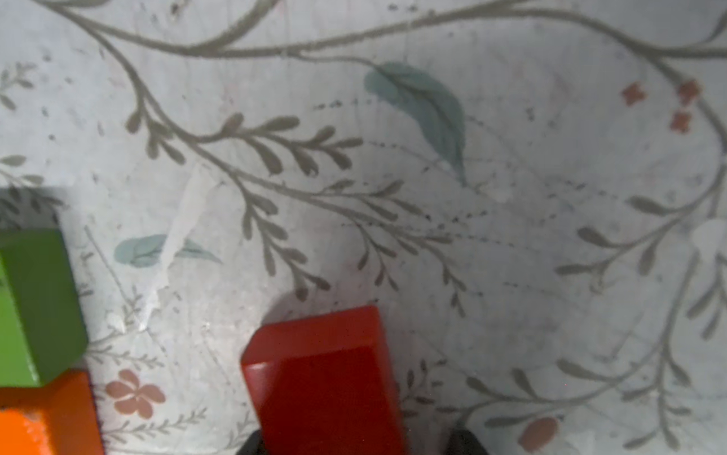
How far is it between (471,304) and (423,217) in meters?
0.022

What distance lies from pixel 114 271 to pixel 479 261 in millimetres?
84

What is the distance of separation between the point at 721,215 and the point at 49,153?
0.141m

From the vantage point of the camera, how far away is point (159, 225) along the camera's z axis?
0.278ft

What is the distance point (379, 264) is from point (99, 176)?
63mm

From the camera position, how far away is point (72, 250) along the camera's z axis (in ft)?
0.289

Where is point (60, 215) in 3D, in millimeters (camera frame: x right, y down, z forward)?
(-69, -2, 86)

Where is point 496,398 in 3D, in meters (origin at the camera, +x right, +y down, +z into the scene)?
(0.032, 0.039, 0.091)

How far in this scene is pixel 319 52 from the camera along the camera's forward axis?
7.4 cm

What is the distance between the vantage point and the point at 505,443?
94mm

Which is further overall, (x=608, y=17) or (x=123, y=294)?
(x=123, y=294)

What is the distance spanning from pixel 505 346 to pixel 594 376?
0.022 m

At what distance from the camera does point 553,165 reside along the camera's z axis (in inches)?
3.00

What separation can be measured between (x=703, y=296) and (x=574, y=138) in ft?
0.145

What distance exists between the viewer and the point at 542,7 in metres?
0.069

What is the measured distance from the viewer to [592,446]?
0.304 ft

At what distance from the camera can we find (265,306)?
0.290 ft

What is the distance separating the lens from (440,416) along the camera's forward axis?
93 millimetres

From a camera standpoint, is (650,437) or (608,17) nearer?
(608,17)

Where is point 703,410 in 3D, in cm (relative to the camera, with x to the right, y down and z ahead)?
(8.0, 4.0, 8.8)
